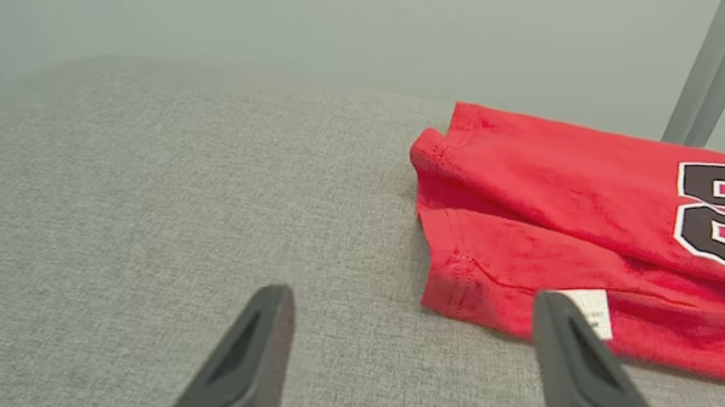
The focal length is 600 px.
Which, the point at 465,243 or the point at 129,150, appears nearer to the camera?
the point at 465,243

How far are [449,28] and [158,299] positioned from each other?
0.572m

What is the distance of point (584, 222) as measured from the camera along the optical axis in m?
0.285

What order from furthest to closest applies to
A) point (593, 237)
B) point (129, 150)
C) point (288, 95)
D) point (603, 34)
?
1. point (603, 34)
2. point (288, 95)
3. point (129, 150)
4. point (593, 237)

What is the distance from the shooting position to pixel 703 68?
2.291 ft

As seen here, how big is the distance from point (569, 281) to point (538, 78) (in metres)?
0.536

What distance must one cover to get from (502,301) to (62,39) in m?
0.772

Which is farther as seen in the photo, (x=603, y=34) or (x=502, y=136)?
(x=603, y=34)

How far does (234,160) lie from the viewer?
33.9 centimetres

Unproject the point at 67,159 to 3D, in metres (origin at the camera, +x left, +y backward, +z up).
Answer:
(0.159, -0.330, 0.023)

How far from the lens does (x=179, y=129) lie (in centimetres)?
36.9

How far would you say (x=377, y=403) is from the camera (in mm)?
211

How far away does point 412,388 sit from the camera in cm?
21.7

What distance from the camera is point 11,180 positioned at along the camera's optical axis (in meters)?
0.310

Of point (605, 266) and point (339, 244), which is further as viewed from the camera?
point (339, 244)

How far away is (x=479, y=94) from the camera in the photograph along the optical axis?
758 millimetres

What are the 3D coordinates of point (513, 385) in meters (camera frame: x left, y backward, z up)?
(-0.059, -0.222, -0.070)

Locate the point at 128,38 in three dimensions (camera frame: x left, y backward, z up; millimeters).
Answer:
(299, -800, 210)

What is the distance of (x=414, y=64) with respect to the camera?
0.756 m

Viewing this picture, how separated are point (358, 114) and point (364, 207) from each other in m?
0.123

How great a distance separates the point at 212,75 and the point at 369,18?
1.089 feet

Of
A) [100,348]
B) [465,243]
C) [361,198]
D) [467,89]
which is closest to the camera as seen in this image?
[100,348]

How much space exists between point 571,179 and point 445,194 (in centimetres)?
6.5
